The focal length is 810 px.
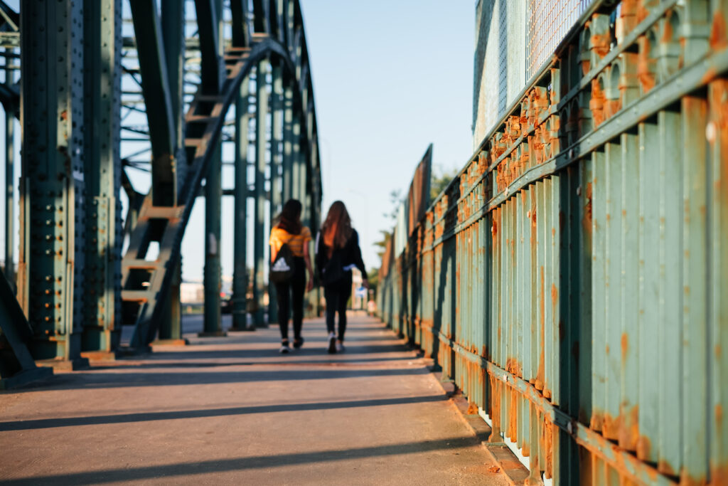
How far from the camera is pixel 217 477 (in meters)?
3.16

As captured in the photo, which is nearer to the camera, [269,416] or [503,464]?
[503,464]

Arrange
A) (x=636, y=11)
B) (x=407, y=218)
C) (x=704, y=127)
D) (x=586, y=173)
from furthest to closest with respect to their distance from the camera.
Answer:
(x=407, y=218) → (x=586, y=173) → (x=636, y=11) → (x=704, y=127)

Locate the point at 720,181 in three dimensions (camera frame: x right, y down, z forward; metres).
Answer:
(0.64, -0.11, 1.45)

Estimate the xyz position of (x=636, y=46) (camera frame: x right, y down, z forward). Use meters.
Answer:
(0.65, -0.47, 1.94)

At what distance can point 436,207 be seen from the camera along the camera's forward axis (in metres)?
6.76

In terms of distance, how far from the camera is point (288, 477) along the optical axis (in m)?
3.15

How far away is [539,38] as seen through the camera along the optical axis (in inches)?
130

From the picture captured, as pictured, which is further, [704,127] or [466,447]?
[466,447]

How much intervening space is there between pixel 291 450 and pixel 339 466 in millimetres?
388

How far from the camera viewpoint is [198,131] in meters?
11.4

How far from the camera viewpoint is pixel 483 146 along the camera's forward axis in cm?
406

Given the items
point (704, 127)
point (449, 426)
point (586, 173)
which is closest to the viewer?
point (704, 127)

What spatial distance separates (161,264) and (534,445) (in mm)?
6698

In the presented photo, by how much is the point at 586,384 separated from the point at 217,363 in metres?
5.60

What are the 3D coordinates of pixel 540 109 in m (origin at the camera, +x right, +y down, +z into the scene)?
(0.61, -0.46, 2.79)

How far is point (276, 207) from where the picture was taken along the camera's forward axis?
62.6 ft

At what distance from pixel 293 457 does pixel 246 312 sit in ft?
39.0

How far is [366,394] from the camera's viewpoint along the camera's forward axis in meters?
5.43

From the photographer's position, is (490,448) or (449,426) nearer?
(490,448)

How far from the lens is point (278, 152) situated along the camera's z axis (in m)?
20.6

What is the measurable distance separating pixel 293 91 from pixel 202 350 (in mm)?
16471

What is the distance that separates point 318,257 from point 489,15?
5.20m
